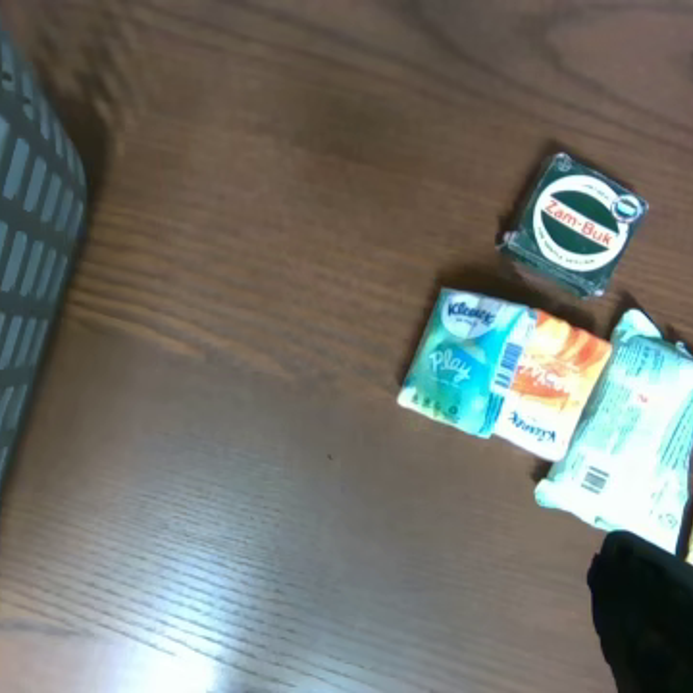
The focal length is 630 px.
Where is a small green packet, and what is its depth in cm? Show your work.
Position in the image: (580, 218)
Edge pixels: (547, 276), (603, 177)
Span in the image = √((603 − 547)² + (276 − 177)²) = 114 px
Real span ≈ 6.6 cm
Distance = focal length × real span ÷ span in the image = 630 × 6.6 ÷ 114 = 36.5 cm
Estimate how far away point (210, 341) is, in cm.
38.5
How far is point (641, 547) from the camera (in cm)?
8.4
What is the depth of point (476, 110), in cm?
38.8
